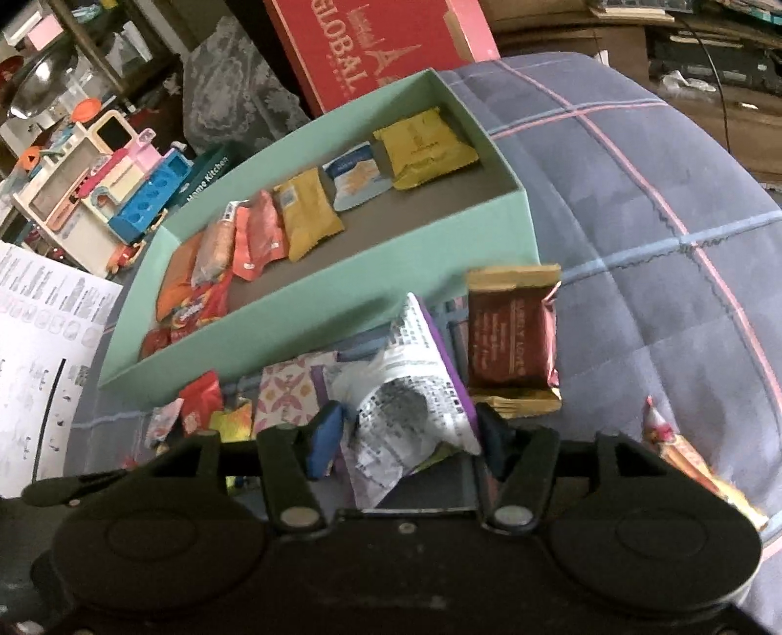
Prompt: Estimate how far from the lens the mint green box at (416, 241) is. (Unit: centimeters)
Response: About 17.4 cm

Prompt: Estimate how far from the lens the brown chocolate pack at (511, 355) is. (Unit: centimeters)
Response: About 16.6 cm

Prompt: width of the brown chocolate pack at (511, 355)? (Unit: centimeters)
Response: About 4.3 cm

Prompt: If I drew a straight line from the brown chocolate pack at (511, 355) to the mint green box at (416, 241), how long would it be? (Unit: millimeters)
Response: About 72 mm

